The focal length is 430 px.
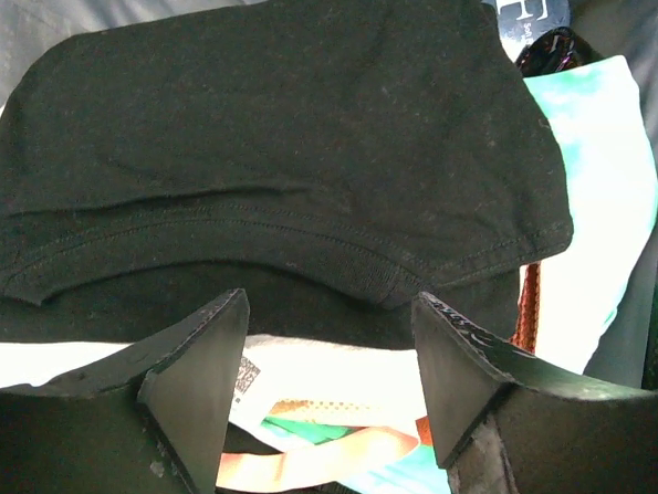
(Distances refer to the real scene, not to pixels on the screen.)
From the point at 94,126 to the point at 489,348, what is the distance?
0.212 meters

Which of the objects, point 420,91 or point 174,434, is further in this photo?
point 420,91

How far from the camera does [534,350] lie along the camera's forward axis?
0.227 m

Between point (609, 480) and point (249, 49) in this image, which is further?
point (249, 49)

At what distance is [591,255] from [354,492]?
191 millimetres

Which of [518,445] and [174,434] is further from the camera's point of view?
[174,434]

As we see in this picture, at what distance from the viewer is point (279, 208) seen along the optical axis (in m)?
0.188

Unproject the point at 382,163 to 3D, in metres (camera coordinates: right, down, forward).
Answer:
(0.023, -0.037, 0.188)

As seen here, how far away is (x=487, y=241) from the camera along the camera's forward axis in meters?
0.173

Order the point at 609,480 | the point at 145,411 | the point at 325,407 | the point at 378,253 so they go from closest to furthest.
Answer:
the point at 609,480, the point at 145,411, the point at 378,253, the point at 325,407

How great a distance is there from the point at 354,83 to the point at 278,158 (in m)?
0.052

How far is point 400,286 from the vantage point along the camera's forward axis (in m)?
0.174

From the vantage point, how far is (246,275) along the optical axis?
0.188 meters

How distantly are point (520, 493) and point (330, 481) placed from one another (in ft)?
0.701

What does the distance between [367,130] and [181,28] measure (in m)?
0.139

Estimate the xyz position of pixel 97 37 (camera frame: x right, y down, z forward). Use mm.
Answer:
(-145, -132, 269)

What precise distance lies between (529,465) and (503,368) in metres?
0.021

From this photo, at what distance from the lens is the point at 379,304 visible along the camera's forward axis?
17.7 cm

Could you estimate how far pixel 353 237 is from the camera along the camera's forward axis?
0.592 ft

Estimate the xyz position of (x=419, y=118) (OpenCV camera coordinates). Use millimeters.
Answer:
(40, -57, 191)

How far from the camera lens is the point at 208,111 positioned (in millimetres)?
208

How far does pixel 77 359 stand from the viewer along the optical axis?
0.697 ft

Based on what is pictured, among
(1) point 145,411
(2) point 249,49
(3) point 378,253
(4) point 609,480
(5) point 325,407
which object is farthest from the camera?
(2) point 249,49
